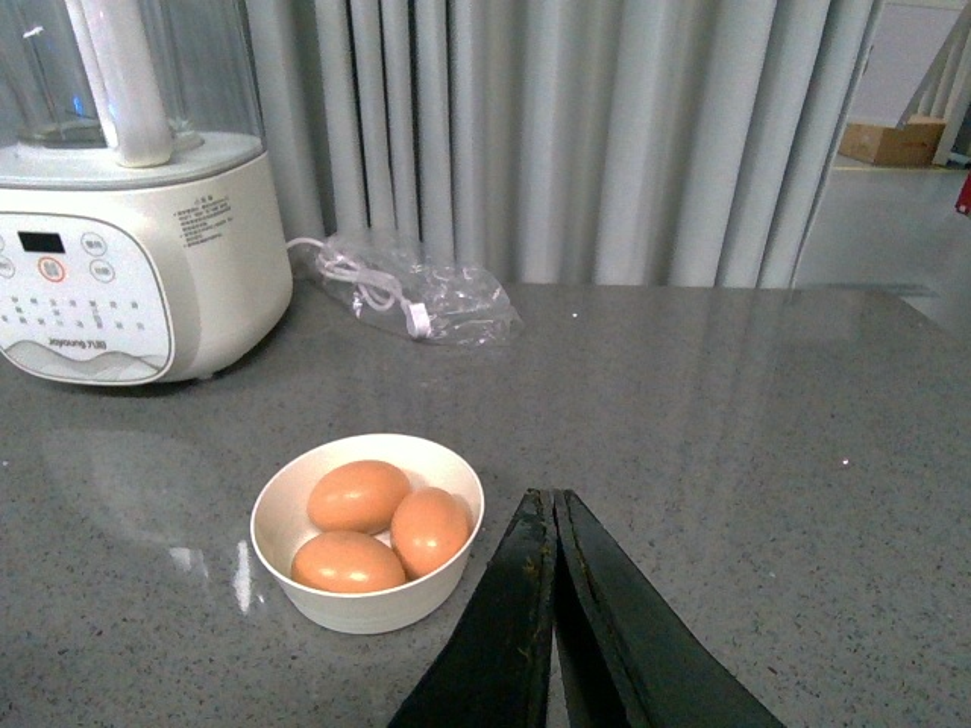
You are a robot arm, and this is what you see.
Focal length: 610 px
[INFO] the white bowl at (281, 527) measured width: 117 mm
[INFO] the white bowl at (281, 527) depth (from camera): 323 mm
